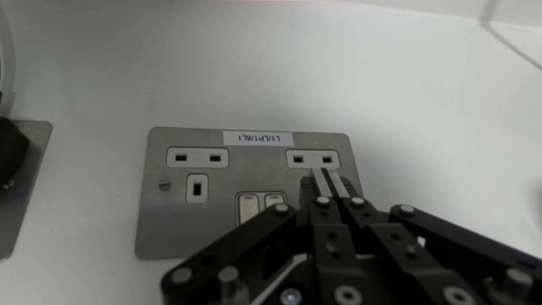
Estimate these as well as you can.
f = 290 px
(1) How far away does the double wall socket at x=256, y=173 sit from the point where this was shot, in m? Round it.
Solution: ~0.20 metres
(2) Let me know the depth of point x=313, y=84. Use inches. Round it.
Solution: ~10 inches
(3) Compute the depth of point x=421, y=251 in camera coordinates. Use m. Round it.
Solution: ~0.09 metres
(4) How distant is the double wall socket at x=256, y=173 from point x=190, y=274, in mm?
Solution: ~115 millimetres
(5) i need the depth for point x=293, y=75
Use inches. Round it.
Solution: ~10 inches
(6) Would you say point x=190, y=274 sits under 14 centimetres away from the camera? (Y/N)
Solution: Y
